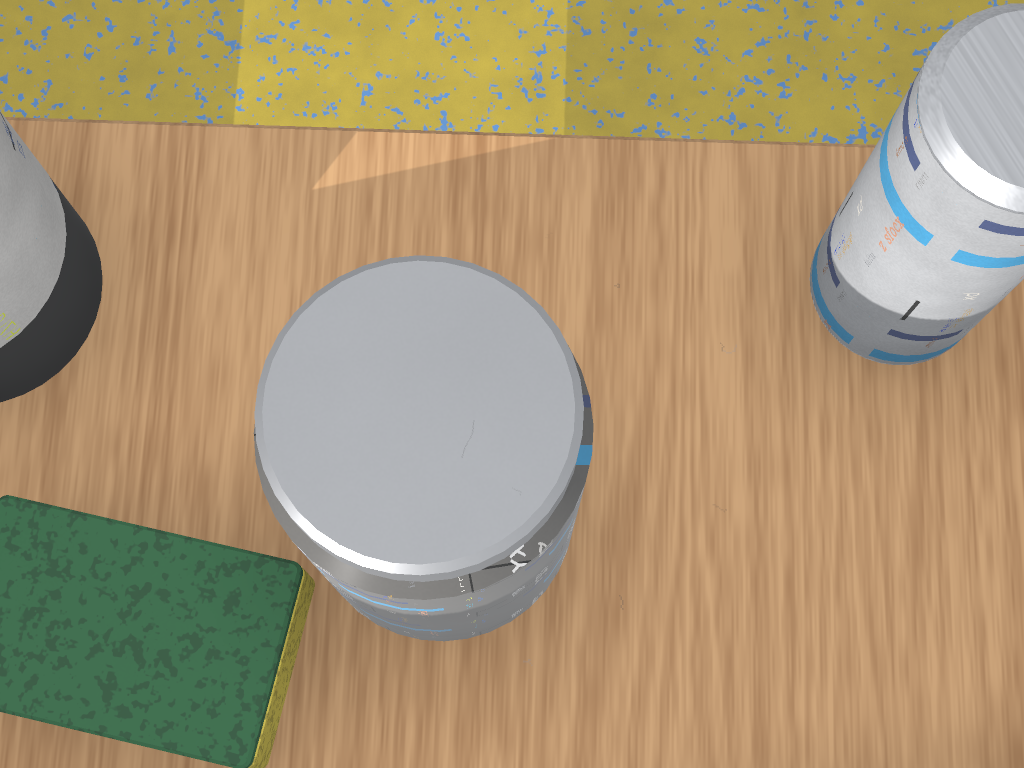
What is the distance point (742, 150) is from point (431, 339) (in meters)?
0.190

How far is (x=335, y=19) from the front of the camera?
1218 mm

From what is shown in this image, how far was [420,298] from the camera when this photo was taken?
32.7cm

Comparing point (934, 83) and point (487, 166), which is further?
point (487, 166)

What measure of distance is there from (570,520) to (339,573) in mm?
56

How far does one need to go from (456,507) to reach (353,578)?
33 mm

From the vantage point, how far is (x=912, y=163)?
0.349 m

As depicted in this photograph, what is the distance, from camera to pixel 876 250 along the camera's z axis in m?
0.393

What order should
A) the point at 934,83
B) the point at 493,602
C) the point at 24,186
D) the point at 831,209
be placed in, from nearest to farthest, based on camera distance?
the point at 934,83 → the point at 493,602 → the point at 24,186 → the point at 831,209

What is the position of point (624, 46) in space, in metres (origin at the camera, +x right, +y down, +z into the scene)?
(0.093, -0.278, 1.212)

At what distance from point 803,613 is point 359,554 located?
0.578ft

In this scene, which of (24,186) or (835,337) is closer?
(24,186)

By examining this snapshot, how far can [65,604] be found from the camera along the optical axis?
405 millimetres

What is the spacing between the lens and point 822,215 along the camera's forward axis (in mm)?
471

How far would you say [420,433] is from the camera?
0.319 meters

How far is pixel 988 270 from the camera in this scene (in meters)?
0.369

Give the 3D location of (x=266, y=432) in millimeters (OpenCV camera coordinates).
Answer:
(-53, 11, 319)
